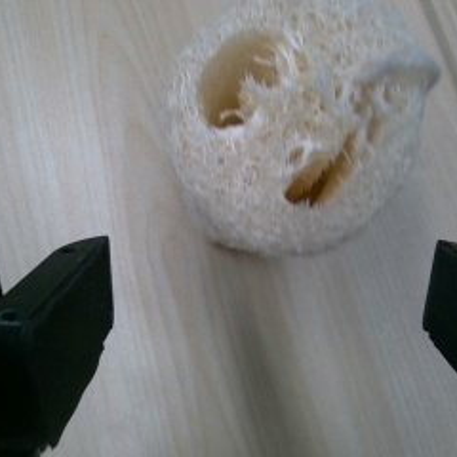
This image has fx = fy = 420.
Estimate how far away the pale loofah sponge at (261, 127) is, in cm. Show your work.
Real size ≈ 5.7 cm
Edge pixels: (172, 127), (417, 127)
Apparent size = 417 - 172 = 245 px
Depth = focal length × real size / apparent size = 420 × 5.7 / 245 = 9.8 cm
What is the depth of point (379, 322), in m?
0.162
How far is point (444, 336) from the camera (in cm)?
8.9
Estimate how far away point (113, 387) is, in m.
0.161
